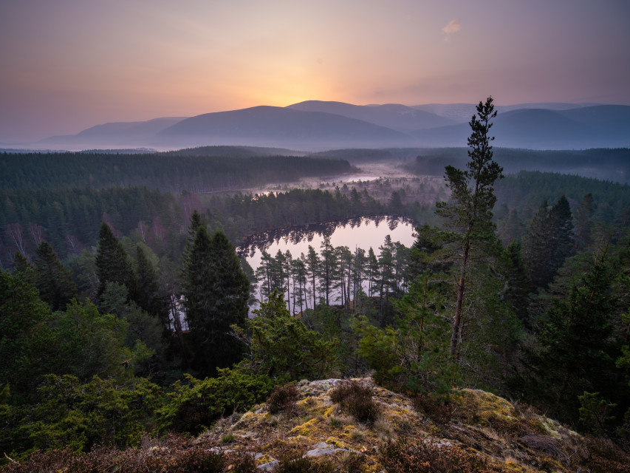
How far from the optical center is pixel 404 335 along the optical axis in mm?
9459

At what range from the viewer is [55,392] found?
28.5ft

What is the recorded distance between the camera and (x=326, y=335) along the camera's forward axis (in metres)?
16.0

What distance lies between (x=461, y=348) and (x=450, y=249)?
4.36m

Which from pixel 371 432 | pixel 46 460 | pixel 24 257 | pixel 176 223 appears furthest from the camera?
pixel 176 223

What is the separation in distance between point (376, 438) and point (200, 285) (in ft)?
65.7

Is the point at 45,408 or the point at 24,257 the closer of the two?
the point at 45,408

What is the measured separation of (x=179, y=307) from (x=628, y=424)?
45168 millimetres

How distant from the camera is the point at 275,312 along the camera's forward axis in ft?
36.6

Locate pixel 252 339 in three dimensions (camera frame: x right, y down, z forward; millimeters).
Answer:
(-2352, 3828, 10122)

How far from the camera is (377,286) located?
42223 mm

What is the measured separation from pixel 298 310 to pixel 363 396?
139 ft

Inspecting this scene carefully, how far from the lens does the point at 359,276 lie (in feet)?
143

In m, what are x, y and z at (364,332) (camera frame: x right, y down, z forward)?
(1.59, 3.15, 9.15)

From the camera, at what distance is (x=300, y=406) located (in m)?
6.99

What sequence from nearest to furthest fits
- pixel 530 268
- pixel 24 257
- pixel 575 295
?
pixel 575 295
pixel 24 257
pixel 530 268

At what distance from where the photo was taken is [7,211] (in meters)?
61.2

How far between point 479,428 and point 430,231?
7257 mm

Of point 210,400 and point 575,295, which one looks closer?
point 210,400

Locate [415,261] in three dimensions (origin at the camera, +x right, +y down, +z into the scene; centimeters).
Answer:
(890, 226, 2527)

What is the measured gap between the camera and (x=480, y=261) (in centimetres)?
1206

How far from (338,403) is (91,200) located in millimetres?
90780

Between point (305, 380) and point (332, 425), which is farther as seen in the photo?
point (305, 380)
